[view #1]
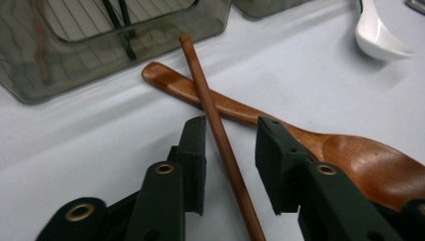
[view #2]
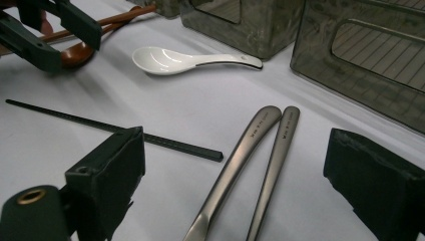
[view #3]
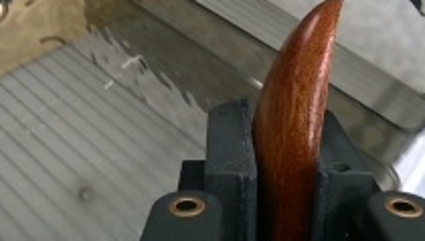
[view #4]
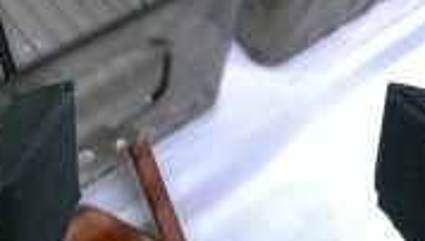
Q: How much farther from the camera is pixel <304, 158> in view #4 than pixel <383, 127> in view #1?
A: 52 millimeters.
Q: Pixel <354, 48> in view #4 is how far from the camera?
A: Approximately 240 millimeters.
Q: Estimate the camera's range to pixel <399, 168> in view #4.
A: Approximately 94 millimeters.
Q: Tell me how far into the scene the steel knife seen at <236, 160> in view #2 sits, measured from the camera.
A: Approximately 153 millimeters.
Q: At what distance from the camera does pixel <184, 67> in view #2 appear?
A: Approximately 222 millimeters.
